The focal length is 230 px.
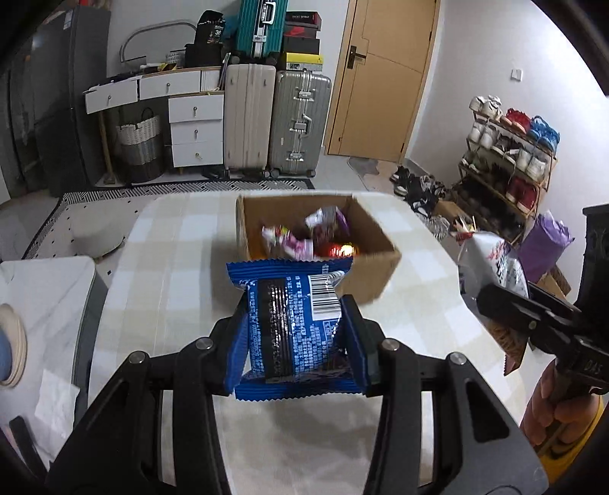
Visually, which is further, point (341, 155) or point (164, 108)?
point (341, 155)

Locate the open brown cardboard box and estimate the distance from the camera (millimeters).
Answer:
[377,272], 301 millimeters

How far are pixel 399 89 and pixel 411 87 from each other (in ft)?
0.524

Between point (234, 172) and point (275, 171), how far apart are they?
0.277m

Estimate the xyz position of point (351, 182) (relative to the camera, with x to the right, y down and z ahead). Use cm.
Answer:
(39.7, -41.3, 167.3)

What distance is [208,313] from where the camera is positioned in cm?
31.1

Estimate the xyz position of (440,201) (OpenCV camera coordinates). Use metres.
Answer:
(0.958, -0.249, 1.364)

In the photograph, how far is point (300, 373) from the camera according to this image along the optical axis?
9.5 cm

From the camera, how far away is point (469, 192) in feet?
4.521

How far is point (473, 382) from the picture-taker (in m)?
0.051

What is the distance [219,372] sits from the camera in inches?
2.56

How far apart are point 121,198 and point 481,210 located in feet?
7.795

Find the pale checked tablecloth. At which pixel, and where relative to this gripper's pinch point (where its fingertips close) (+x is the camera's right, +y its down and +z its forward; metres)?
(171, 267), offset (-0.216, 0.014, 0.230)

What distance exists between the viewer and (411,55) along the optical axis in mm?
1507

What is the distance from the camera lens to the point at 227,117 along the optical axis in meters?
1.234

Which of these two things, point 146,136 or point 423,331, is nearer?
point 423,331

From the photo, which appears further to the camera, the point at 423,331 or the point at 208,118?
the point at 208,118

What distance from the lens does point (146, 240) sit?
1.291 feet

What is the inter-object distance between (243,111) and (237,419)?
4.701 ft
